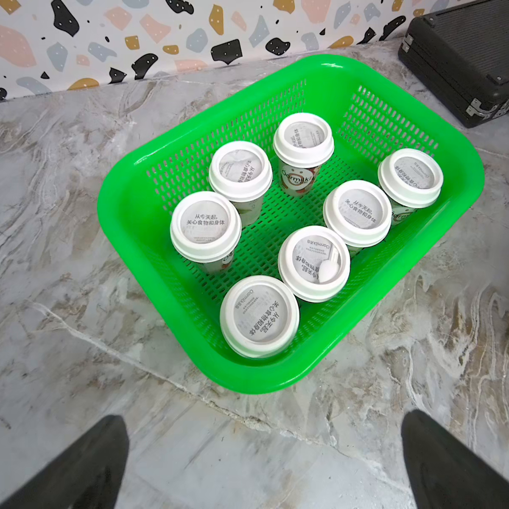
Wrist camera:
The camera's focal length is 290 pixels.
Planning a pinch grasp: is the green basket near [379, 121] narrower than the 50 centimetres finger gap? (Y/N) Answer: Y
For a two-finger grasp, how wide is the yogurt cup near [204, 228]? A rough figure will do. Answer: Roughly 7 centimetres
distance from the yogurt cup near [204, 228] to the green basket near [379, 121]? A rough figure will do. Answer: Roughly 28 centimetres
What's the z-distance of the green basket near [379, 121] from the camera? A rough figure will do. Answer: Roughly 38 centimetres
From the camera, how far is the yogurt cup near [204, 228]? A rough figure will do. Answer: Roughly 29 centimetres
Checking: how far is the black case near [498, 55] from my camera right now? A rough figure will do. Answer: Roughly 46 centimetres
